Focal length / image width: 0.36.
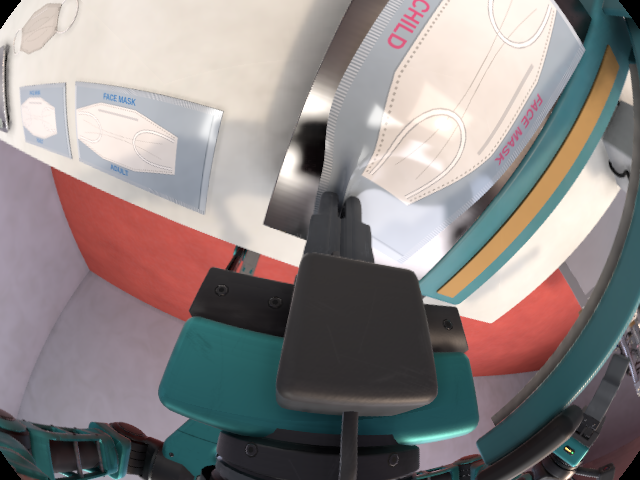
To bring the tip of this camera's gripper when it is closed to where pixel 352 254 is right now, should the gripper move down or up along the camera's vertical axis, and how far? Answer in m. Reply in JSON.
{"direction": "down", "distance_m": 0.027}

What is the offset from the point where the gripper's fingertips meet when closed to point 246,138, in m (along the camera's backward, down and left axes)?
(-0.031, -0.072, 0.079)

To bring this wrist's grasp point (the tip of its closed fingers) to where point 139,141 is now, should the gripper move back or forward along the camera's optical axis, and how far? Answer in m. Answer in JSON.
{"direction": "forward", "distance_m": 0.029}

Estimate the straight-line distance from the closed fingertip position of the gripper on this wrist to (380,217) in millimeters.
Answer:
31

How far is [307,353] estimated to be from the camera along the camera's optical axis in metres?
0.037

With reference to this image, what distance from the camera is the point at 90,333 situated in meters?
1.682

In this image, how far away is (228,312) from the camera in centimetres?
6.3

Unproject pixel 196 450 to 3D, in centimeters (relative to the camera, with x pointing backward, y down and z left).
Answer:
(-23.5, 35.9, 21.1)

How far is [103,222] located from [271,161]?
2.373 metres

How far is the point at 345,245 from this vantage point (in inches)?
4.33

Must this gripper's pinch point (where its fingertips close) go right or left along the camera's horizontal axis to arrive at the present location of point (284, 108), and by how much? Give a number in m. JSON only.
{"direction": "left", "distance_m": 0.042}

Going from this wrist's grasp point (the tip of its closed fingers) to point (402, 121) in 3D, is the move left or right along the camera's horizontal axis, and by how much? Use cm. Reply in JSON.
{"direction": "right", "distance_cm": 3.0}

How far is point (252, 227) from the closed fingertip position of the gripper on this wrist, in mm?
133

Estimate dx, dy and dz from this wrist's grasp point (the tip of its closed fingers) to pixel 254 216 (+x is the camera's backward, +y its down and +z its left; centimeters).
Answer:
(-8.9, -0.6, 8.4)

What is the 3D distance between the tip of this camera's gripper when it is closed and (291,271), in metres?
1.486

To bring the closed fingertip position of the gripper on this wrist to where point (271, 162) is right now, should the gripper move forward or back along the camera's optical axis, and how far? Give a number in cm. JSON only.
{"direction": "forward", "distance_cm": 4.6}

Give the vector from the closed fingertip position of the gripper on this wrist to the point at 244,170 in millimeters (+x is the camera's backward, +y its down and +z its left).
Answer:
(-53, -48, 86)

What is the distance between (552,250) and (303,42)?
0.425m

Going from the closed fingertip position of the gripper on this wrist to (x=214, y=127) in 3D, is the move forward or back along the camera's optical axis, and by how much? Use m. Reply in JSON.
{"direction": "forward", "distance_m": 0.023}

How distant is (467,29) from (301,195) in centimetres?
15.1
